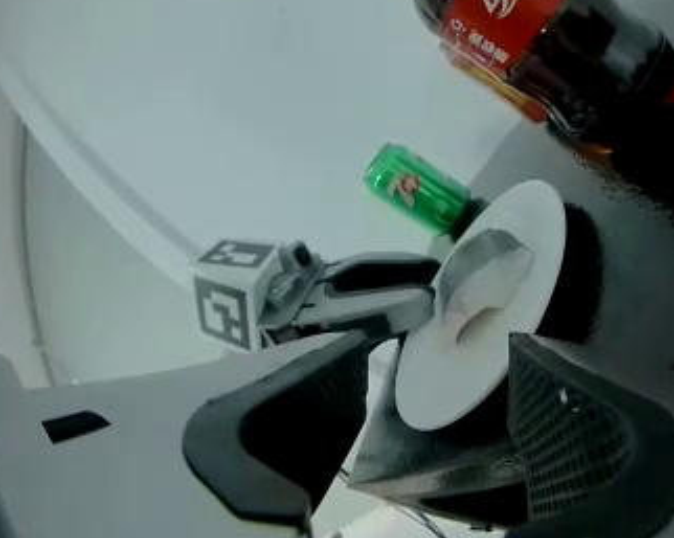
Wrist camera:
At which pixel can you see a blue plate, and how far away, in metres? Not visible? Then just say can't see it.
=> can't see it
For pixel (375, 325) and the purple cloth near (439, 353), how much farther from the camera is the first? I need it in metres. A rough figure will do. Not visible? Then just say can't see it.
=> can't see it
Locate the plate and estimate the distance from the camera (metres). Not visible? Then just say can't see it.
=> (451, 379), 0.16m
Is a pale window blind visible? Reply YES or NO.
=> NO
